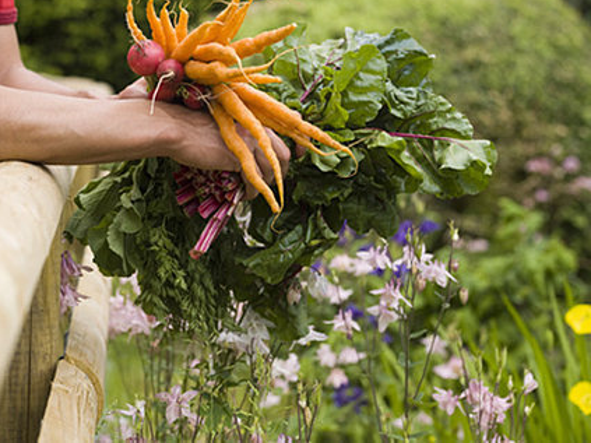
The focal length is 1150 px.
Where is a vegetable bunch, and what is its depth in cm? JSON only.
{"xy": [315, 189], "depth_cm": 115.3}
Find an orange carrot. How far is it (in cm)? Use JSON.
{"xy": [253, 130], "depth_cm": 104.3}
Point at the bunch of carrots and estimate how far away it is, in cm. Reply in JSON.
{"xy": [221, 81], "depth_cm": 105.7}
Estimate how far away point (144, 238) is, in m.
1.119
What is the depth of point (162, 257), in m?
1.105
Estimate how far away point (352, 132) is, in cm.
114.4
